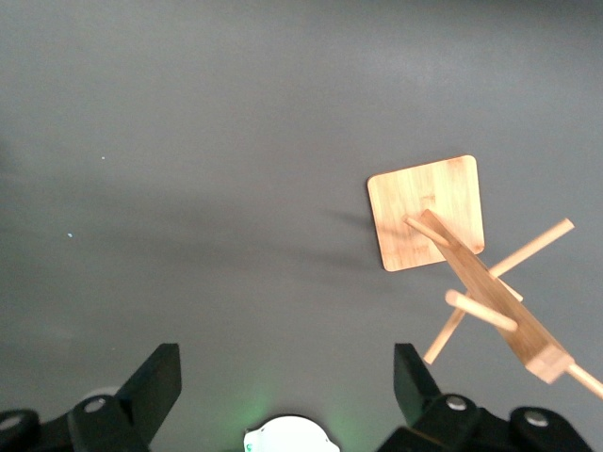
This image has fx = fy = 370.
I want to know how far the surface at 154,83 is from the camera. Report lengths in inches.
20.4
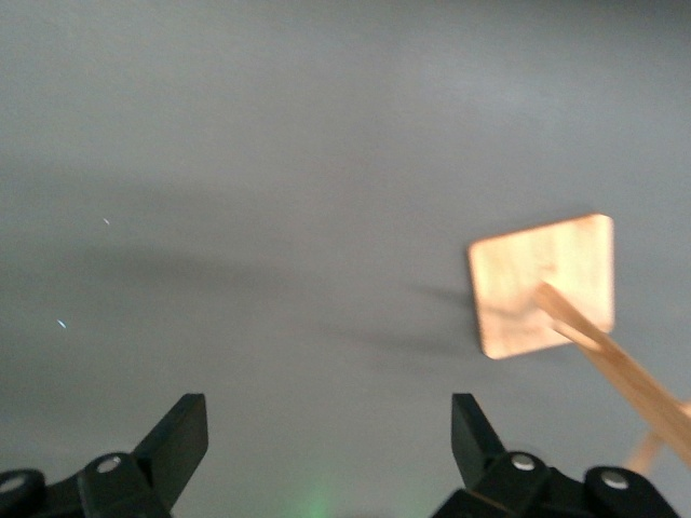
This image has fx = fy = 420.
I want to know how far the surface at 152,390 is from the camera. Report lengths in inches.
21.0
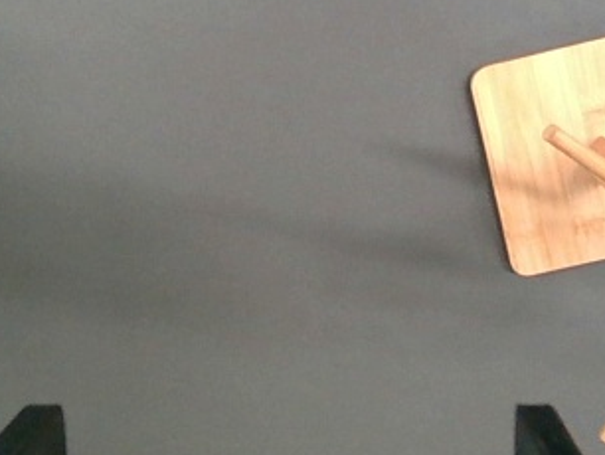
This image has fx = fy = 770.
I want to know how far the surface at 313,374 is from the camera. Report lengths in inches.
23.9
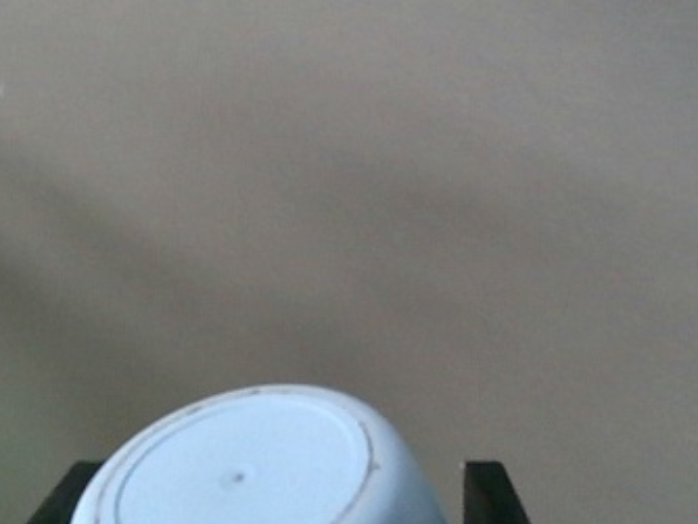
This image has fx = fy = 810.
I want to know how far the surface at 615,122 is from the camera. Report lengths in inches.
13.9
